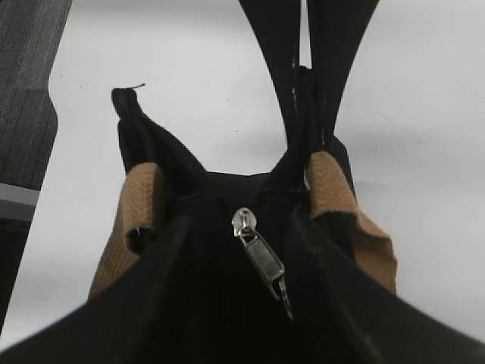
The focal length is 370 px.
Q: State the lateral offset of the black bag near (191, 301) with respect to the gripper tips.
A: 0.6 in left
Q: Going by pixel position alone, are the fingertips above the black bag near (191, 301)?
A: yes
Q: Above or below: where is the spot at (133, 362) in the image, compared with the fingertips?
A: below
